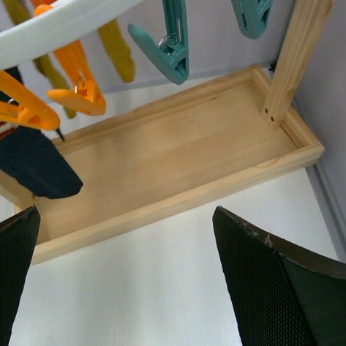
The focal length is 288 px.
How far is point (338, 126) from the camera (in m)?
0.49
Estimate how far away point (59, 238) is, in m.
0.51
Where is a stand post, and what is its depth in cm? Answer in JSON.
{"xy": [297, 54], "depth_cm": 42.6}
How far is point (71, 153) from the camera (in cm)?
65.1
